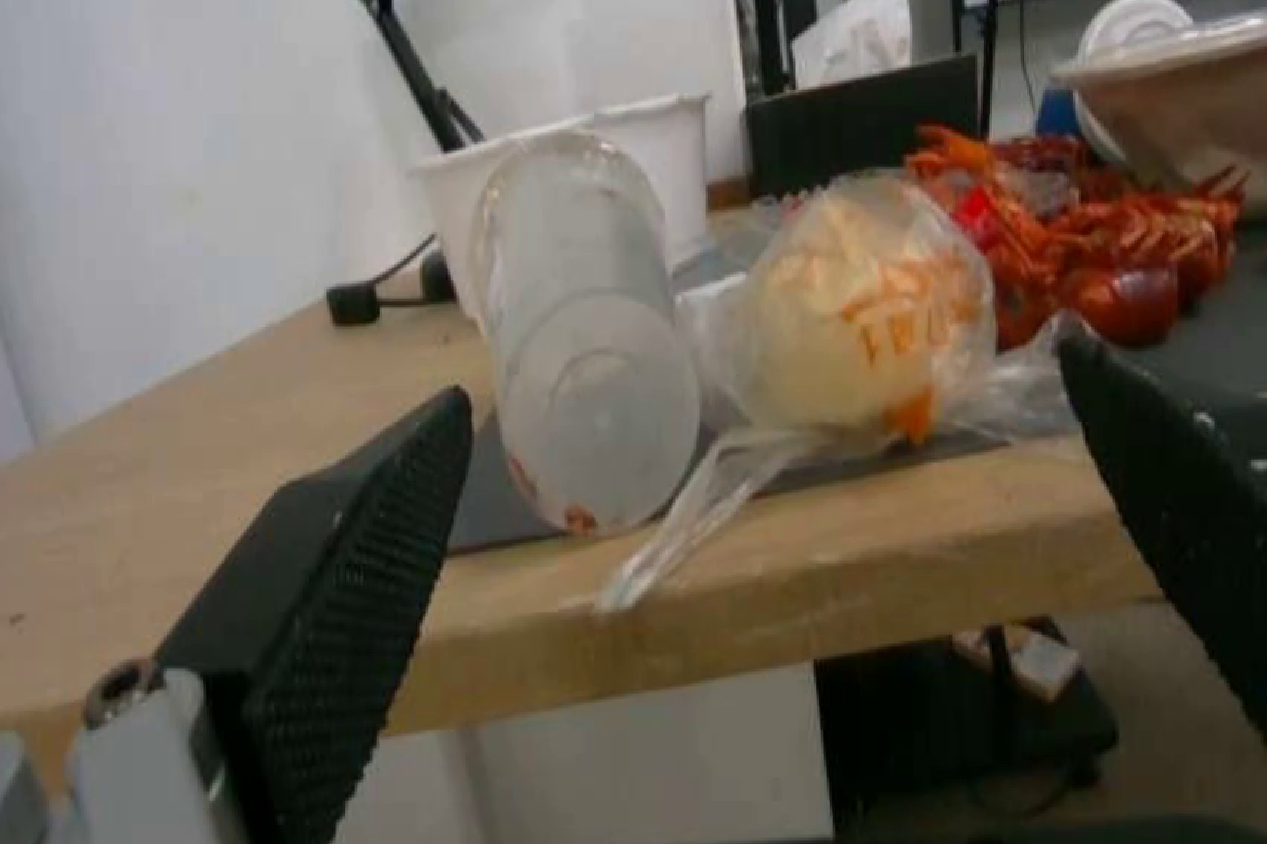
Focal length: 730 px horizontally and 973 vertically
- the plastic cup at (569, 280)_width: 5cm
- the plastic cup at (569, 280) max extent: 14cm
